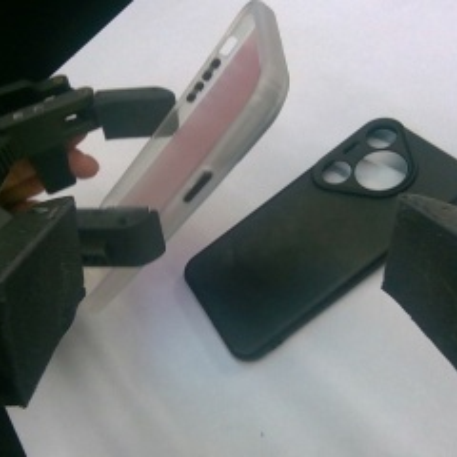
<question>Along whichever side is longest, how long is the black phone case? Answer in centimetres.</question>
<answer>16.0 cm</answer>
